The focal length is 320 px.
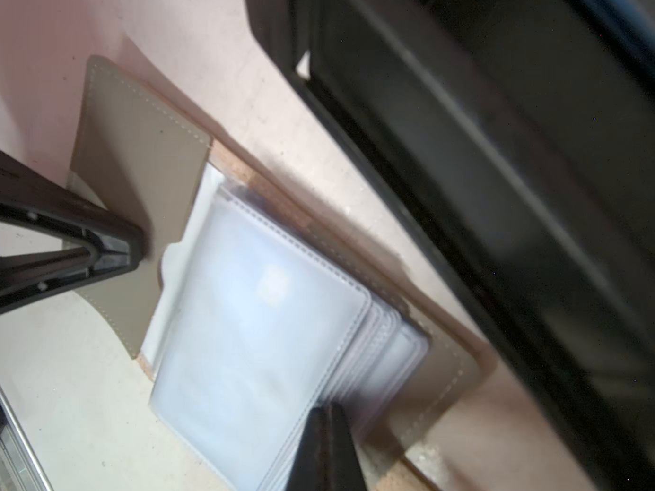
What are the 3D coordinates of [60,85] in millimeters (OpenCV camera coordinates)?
(-120, -67, 143)

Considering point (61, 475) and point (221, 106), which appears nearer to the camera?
point (221, 106)

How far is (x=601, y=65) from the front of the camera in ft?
0.201

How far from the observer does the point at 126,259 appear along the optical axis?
0.122 metres

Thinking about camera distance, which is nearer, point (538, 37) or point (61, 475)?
point (538, 37)

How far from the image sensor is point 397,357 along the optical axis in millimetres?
85

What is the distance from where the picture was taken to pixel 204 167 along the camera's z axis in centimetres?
10.9

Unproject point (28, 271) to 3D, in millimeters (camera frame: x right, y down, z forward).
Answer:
(-109, 9, 117)

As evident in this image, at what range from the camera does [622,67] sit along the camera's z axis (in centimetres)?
6.0

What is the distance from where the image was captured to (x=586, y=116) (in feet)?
0.208

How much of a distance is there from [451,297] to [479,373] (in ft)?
0.064

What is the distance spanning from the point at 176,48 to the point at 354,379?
11.7cm

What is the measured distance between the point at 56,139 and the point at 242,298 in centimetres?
13.1

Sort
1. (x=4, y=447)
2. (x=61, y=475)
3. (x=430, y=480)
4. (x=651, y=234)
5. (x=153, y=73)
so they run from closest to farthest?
1. (x=651, y=234)
2. (x=430, y=480)
3. (x=153, y=73)
4. (x=61, y=475)
5. (x=4, y=447)

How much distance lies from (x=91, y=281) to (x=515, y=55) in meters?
0.149

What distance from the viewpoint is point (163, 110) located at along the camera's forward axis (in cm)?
11.2

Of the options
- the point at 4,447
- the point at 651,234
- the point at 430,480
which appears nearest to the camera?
the point at 651,234

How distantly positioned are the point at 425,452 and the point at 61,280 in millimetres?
138

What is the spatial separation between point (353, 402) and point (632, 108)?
0.090 meters

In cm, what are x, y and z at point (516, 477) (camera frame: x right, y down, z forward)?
(4.9, 5.6, 8.2)

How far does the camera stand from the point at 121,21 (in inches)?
4.69

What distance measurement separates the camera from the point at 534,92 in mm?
67
